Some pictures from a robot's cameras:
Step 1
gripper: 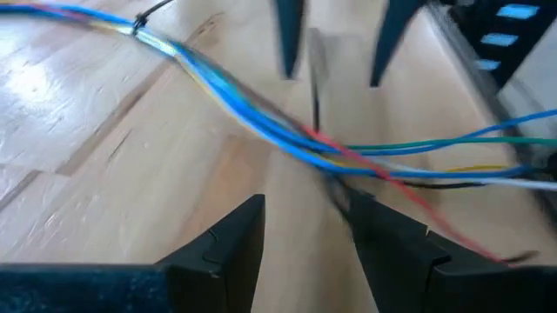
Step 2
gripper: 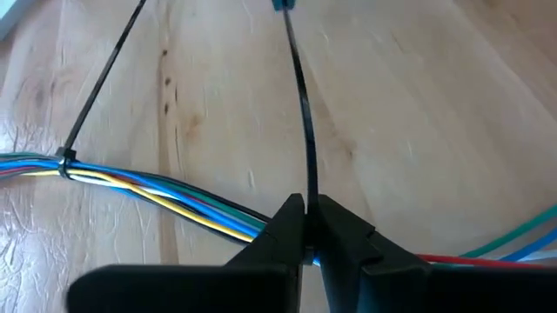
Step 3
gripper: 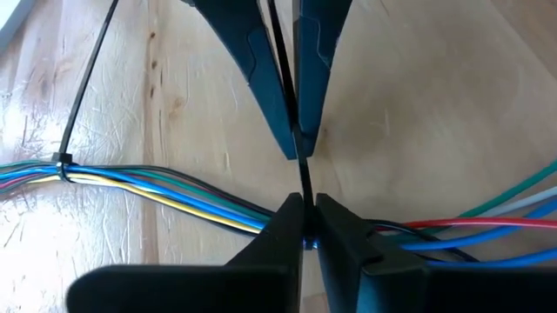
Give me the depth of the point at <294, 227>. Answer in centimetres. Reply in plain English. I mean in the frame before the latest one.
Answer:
It's 7.5 centimetres away.
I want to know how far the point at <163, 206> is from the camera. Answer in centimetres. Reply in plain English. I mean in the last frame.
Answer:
13.0 centimetres from the camera.
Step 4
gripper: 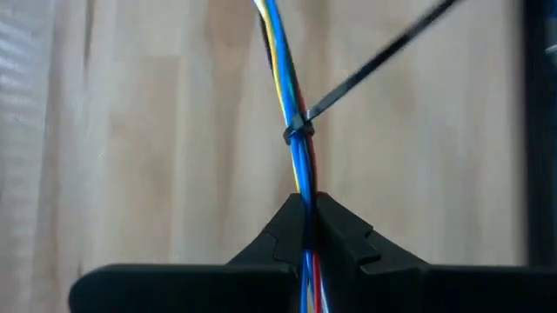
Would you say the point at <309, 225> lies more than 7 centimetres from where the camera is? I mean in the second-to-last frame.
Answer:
yes
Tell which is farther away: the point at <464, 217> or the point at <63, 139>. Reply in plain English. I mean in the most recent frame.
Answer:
The farther one is the point at <63, 139>.
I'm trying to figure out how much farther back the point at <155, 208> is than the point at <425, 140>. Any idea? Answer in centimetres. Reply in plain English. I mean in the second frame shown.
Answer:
It's 2.0 centimetres farther away.
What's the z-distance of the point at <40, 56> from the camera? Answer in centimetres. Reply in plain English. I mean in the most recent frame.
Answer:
The point at <40, 56> sits about 17.5 centimetres away.
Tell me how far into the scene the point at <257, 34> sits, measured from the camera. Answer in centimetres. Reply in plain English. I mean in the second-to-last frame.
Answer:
9.0 centimetres.
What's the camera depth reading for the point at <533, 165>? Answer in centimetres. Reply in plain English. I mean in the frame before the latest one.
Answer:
Around 10.0 centimetres.
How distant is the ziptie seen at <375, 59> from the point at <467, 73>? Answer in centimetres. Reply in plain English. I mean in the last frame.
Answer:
It comes to 4.8 centimetres.
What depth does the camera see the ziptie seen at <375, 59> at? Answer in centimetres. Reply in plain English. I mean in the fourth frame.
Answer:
Somewhere near 15.2 centimetres.
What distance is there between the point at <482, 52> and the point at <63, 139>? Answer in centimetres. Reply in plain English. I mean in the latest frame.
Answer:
Best guess: 24.4 centimetres.
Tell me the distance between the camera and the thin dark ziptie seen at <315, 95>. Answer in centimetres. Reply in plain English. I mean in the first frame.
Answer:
19.5 centimetres from the camera.
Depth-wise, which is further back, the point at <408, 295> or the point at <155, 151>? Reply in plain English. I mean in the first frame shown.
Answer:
Probably the point at <155, 151>.
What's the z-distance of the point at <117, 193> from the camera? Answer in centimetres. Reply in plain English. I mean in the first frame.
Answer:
The point at <117, 193> sits about 12.8 centimetres away.
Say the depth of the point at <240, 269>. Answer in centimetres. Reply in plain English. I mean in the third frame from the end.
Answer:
3.4 centimetres or so.
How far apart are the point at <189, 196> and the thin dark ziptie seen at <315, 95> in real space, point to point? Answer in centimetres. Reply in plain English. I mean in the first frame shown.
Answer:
They're about 11.1 centimetres apart.
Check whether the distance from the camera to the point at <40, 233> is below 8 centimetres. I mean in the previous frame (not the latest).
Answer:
no
